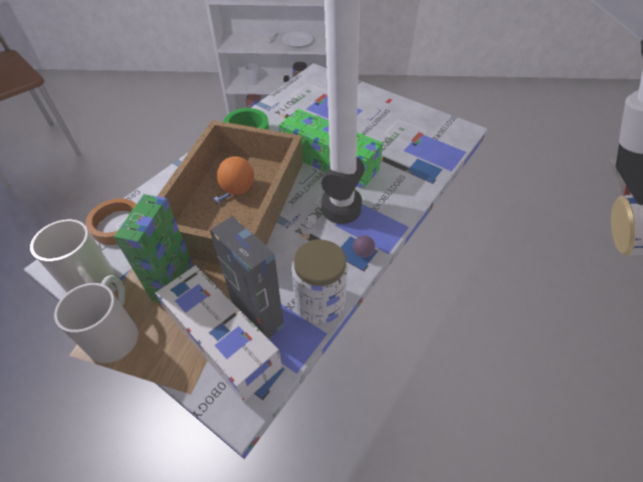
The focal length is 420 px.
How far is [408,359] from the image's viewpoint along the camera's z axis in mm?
1635

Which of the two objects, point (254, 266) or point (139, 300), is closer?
point (254, 266)

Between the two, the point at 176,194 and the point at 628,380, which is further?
the point at 628,380

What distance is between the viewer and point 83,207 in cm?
213.0

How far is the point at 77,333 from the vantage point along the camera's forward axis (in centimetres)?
56.3

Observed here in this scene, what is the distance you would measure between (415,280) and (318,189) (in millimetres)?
1111

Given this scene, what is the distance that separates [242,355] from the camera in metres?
0.580

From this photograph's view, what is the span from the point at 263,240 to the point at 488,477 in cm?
119.1

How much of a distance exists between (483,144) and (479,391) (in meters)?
1.484

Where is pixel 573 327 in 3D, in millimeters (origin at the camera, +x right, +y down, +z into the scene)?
(1028, 355, 1725)

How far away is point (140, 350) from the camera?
0.651 m

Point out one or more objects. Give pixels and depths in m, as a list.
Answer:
- box [249, 275]: 0.529 m
- mug [88, 310]: 0.641 m
- ball [364, 246]: 0.738 m

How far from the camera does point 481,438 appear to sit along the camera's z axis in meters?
1.459

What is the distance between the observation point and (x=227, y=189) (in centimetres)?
81.6

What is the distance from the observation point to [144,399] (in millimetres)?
1536

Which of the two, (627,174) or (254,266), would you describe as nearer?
(254,266)

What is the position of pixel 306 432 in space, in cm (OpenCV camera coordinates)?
(-5.1, 66.5, 146.8)

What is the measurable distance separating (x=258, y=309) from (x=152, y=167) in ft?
6.532
